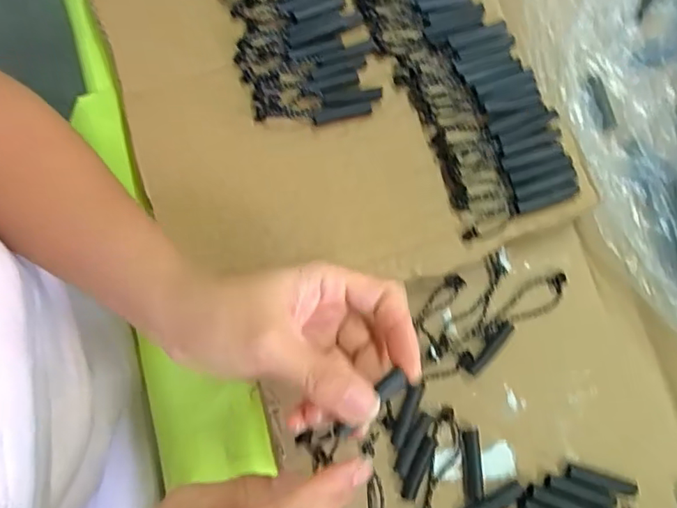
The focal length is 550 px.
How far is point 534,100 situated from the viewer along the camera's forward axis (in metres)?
0.337

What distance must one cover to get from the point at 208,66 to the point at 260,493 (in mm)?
262

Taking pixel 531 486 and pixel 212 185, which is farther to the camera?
pixel 212 185

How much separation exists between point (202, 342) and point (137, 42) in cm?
23.4

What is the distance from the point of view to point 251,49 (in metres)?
0.359

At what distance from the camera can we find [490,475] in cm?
31.4

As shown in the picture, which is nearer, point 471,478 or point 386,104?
point 471,478

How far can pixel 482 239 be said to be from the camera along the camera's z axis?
1.047 feet

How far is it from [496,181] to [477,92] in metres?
0.058

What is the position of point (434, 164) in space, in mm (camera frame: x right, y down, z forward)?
(58, -54, 336)

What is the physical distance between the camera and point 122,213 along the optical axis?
0.276 meters

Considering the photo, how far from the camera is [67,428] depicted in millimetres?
303

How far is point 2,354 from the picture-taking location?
0.239m

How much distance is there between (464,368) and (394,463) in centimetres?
6.9

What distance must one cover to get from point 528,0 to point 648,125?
0.112m

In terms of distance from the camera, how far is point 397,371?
24.1cm

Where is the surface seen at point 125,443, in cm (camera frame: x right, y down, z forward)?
(-13.0, 11.5, 33.6)

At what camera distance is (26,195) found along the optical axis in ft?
0.885

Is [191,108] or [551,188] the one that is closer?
[551,188]

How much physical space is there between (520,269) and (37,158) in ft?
0.897

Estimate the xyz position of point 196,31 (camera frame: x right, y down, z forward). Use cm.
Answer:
(-9.4, -14.8, 36.7)
